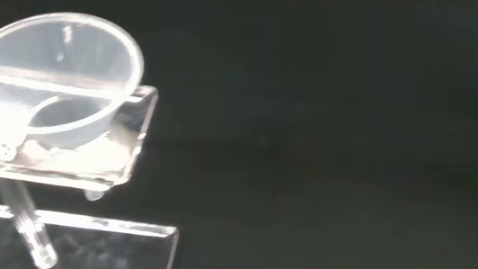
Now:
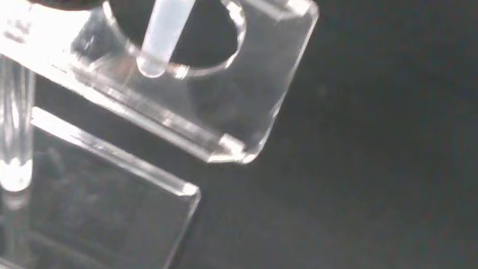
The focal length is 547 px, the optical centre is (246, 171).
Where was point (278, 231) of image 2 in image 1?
[245, 236]
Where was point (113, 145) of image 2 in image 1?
[105, 218]
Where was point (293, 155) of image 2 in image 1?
[245, 178]
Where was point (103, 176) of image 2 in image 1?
[106, 240]
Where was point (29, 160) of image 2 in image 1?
[48, 243]
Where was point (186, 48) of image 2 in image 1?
[147, 132]
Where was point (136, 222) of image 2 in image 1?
[136, 263]
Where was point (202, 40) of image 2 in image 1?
[158, 122]
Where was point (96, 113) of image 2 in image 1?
[92, 200]
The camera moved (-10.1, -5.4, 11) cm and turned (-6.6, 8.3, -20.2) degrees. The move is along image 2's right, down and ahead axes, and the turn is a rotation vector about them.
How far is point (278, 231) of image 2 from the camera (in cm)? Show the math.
Same point in image 1: (245, 236)
Lens distortion: small
Without the rotation = (245, 236) rotated by (6.6, -8.3, 20.2) degrees = (155, 156)
Disparity in x = 155 - 278 = -123 px
Pixels from centre = 155 - 246 = -91 px
Depth = (focal length * move right - pixels from centre * move ahead) / disparity = (547 * (-10.1) - (-91) * 11) / (-123) = (-5524.7 - (-1001)) / (-123) = -4523.7 / (-123) = 36.8 cm
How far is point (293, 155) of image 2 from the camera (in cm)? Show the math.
Same point in image 1: (245, 178)
Lens distortion: small
Without the rotation = (245, 178) rotated by (6.6, -8.3, 20.2) degrees = (175, 101)
Disparity in x = 175 - 293 = -118 px
Pixels from centre = 175 - 246 = -71 px
Depth = (focal length * move right - pixels from centre * move ahead) / disparity = (547 * (-10.1) - (-71) * 11) / (-118) = (-5524.7 - (-781)) / (-118) = -4743.7 / (-118) = 40.2 cm
